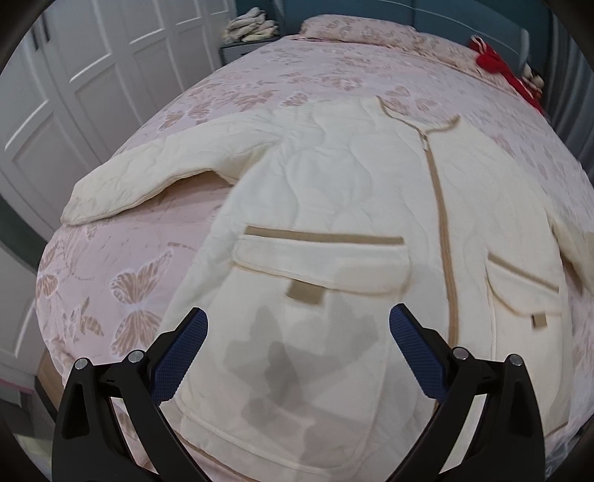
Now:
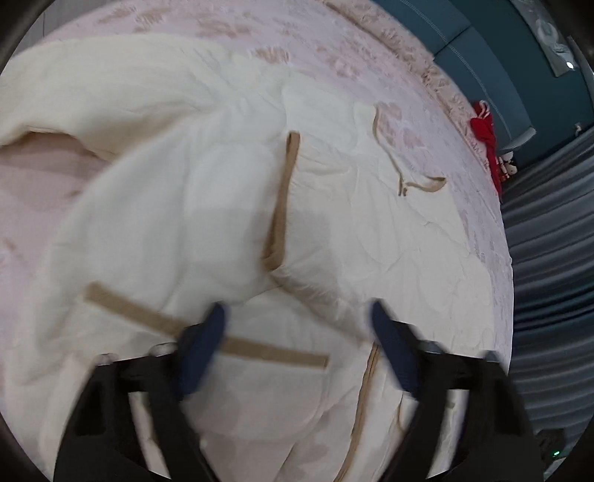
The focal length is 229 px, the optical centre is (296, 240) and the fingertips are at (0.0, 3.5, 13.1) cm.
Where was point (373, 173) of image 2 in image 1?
[395, 135]
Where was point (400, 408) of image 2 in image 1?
[488, 275]
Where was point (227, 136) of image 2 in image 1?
[295, 149]
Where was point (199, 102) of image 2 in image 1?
[272, 140]
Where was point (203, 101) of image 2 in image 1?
[273, 138]
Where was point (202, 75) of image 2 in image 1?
[263, 127]
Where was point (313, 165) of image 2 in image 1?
[351, 146]
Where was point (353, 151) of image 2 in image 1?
[374, 129]
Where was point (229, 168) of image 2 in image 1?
[304, 162]
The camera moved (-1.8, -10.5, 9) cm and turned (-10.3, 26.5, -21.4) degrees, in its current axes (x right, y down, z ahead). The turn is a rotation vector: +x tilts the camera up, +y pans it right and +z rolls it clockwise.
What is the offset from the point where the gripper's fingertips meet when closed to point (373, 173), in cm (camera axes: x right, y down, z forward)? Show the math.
Same point in image 1: (395, 135)
Lens distortion: too large to triangulate
Depth by eye ≈ 23.5 cm
Right of the camera ≈ 8.4 cm
Down from the camera ≈ -7.5 cm
From the fingertips = (right, down, depth) - fingertips = (8.4, -7.5, 23.5) - (0.0, 3.5, 13.1) = (8.4, -11.0, 10.4) cm
Between the fingers? no
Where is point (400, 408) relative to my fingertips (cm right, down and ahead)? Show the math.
Same point in image 1: (488, 275)
Lens distortion: too large to triangulate
Depth by eye ≈ 15.9 cm
Right of the camera ≈ 9.9 cm
Down from the camera ≈ 16.0 cm
From the fingertips = (right, down, depth) - fingertips = (9.9, 16.0, 15.9) - (0.0, 3.5, 13.1) = (9.9, 12.5, 2.8) cm
Between the fingers? no
